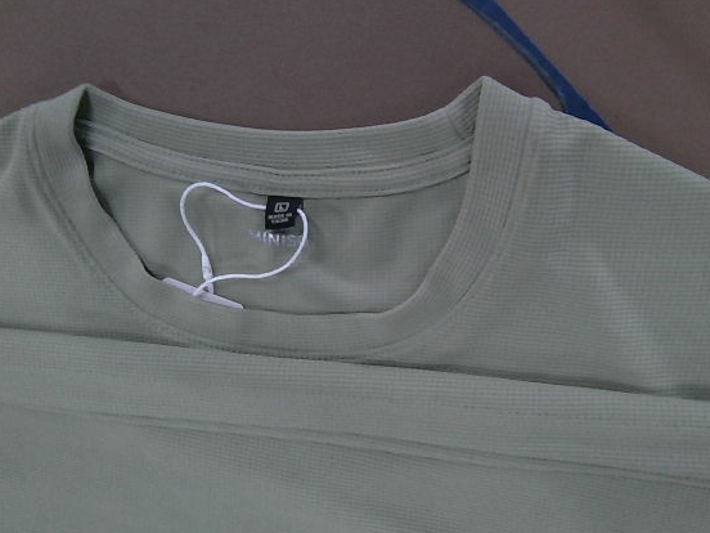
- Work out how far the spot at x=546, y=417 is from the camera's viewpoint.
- 254 mm
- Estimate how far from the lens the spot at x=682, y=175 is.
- 223 mm
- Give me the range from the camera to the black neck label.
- 249 mm
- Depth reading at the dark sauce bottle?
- No dark sauce bottle in this image
